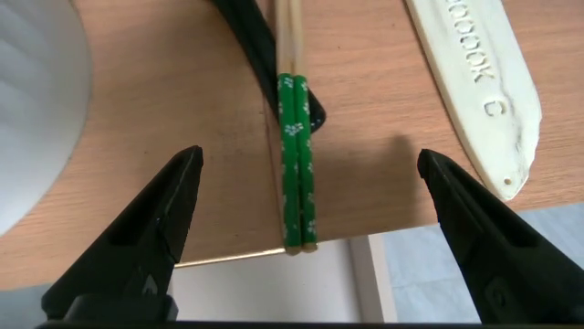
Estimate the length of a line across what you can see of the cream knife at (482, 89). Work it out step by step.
Real size ~ 4.4 cm
Edges: (445, 104), (528, 72)
Size in pixels = sqrt((528 - 445)**2 + (104 - 72)**2) = 89 px
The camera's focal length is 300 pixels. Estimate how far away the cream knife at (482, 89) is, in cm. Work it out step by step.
Distance from the camera = focal length * real size / size in pixels = 300 * 4.4 / 89 = 14.8 cm
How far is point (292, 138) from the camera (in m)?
0.14
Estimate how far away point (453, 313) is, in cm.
87.0
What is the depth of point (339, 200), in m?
0.15
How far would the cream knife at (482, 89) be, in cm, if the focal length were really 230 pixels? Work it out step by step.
Distance from the camera = focal length * real size / size in pixels = 230 * 4.4 / 89 = 11.4 cm
